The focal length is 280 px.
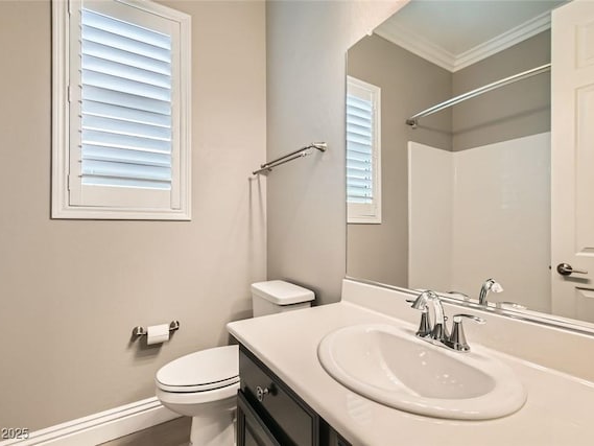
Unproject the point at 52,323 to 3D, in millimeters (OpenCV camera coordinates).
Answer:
(-1166, 480, 1386)

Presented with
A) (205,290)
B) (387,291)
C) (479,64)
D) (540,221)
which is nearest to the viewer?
(540,221)

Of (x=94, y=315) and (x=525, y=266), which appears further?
(x=94, y=315)

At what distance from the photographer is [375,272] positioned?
115 centimetres

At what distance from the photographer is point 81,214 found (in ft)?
4.69

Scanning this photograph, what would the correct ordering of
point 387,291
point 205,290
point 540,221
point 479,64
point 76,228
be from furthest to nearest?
point 205,290 > point 76,228 > point 387,291 > point 479,64 > point 540,221

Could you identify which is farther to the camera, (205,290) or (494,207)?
(205,290)

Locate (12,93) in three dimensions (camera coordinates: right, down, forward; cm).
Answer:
(-127, -58, 130)

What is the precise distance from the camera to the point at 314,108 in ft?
4.82

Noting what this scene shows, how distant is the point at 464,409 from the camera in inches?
18.8

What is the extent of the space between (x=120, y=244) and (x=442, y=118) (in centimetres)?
160

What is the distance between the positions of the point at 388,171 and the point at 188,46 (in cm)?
141

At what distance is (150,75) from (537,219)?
72.6 inches

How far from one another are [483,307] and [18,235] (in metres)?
1.88

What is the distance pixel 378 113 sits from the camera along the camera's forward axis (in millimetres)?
1142

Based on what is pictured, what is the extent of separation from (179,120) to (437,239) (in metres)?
1.49

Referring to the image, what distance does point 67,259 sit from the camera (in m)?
1.41

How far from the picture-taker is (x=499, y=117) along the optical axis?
0.79 meters

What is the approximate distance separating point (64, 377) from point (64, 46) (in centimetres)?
159

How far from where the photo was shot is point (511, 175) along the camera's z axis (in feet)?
2.48

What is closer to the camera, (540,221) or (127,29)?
(540,221)

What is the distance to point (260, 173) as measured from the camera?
1.91 meters

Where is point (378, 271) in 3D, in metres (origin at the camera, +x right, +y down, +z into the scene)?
(0.33, 0.19, 1.14)
